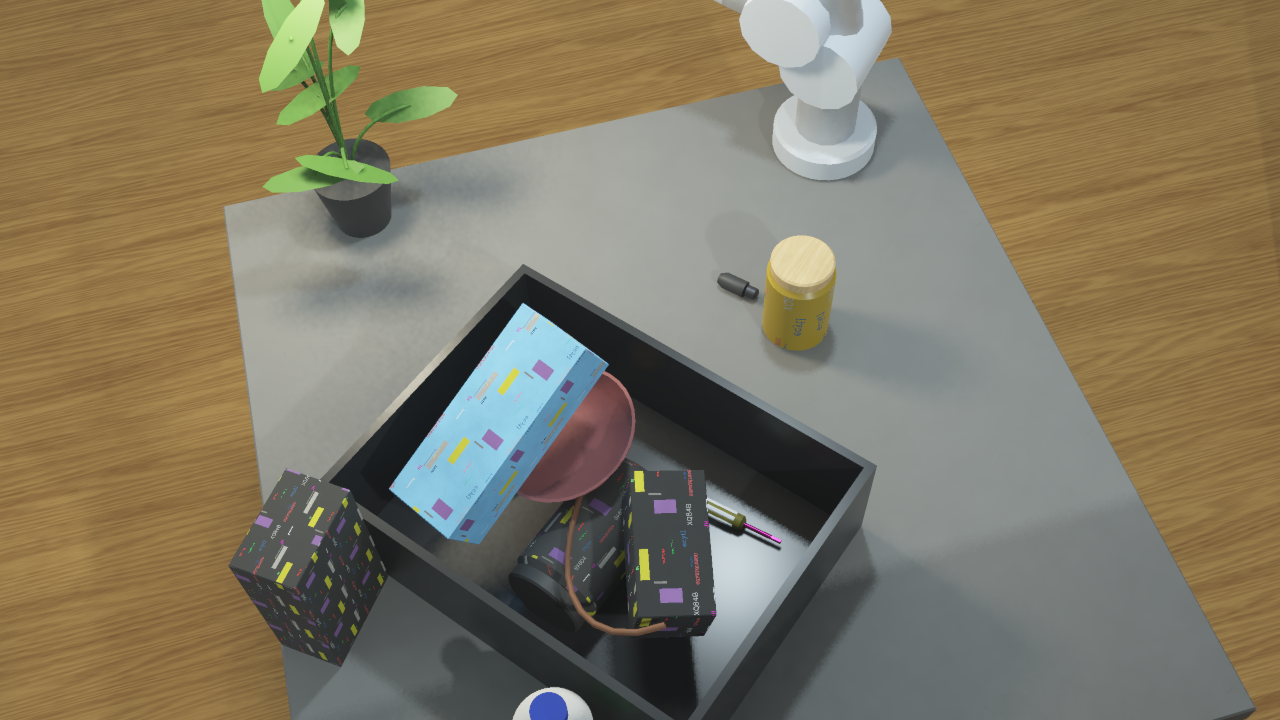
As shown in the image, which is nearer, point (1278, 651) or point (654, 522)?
point (654, 522)

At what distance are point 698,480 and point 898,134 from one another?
61.2 centimetres

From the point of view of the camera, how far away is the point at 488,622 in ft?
3.78

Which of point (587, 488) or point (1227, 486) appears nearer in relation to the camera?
point (587, 488)

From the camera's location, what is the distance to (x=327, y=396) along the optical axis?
1369 mm

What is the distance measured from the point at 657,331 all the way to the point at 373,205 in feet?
1.11

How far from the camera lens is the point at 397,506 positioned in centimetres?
129.3

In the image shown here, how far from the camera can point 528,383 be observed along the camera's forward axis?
3.723 feet

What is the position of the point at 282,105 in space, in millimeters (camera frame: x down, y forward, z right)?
(-478, 2480, -671)

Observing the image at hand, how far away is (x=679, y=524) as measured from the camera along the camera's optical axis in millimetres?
1112

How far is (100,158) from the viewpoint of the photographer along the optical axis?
241.7cm

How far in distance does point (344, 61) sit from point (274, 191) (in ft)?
4.24

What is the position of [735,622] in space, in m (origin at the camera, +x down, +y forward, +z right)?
(0.242, 1.218, 0.088)

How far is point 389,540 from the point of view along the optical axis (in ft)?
3.79

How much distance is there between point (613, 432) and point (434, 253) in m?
0.37

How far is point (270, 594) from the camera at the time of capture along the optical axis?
1097 millimetres

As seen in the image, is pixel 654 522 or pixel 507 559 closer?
pixel 654 522
